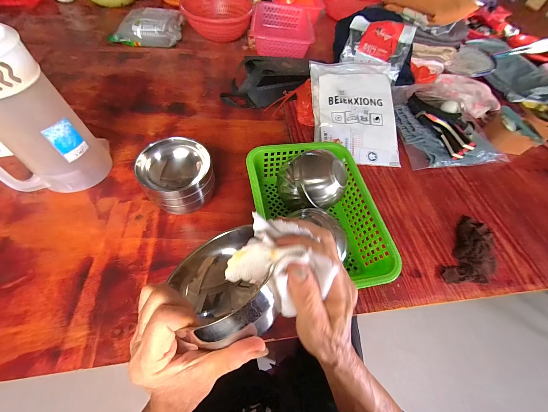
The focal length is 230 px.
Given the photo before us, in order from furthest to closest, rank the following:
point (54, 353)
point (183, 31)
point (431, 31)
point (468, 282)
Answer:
point (183, 31), point (431, 31), point (468, 282), point (54, 353)

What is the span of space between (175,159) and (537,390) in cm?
168.3

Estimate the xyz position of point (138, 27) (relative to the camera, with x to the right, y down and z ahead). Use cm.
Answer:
(-45.2, -59.4, 77.5)

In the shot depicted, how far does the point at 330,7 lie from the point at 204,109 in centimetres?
97.3

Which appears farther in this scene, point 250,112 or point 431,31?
point 431,31

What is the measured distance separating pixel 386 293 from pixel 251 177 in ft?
1.09

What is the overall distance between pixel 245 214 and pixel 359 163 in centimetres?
31.6

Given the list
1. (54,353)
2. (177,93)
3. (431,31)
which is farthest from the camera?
(431,31)

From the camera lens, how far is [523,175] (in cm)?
64.7

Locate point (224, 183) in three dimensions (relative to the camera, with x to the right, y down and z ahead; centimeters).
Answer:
(-11.2, -5.1, 52.4)

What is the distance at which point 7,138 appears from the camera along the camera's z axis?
14.96 inches

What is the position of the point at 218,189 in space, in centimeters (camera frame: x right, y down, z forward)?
(-12.4, -3.6, 51.4)

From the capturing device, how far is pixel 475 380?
819 millimetres

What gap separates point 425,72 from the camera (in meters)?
0.82

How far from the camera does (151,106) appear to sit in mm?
643

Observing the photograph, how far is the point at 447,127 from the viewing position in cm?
59.0

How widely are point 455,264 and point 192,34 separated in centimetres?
111.7

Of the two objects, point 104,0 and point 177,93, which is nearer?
point 177,93

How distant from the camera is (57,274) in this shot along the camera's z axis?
0.39 meters

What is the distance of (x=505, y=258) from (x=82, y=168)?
2.934ft

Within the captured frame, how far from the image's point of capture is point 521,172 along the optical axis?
2.127ft

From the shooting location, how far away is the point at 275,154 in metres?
0.49

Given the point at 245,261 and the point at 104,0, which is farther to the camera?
the point at 104,0
